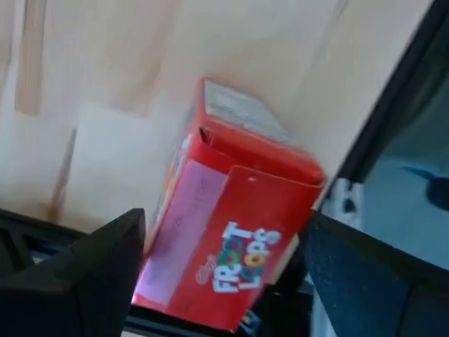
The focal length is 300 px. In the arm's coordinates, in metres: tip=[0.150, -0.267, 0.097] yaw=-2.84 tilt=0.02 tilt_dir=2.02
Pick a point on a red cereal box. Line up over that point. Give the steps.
Red cereal box: pixel (248, 220)
Where the gripper would land: (226, 223)
Gap right in the image ≈ 0.006 m
Gap up in the image ≈ 0.008 m
Image right, in the arm's axes = (cos(yaw), sin(yaw)) = (cos(-2.84), sin(-2.84)) = (-0.955, -0.297)
Image up, in the arm's axes = (-sin(yaw), cos(yaw)) = (0.297, -0.955)
Move = gap right × image right + gap up × image up = 0.006 × (-0.955, -0.297) + 0.008 × (0.297, -0.955) = (-0.003, -0.009) m
New position = tip + move = (0.150, -0.267) + (-0.003, -0.009) = (0.147, -0.276) m
Distance to move = √((-0.003)² + (-0.009)²) = 0.009 m
Lined up before moving (within 0.02 m)? 0.009 < 0.02, so yes
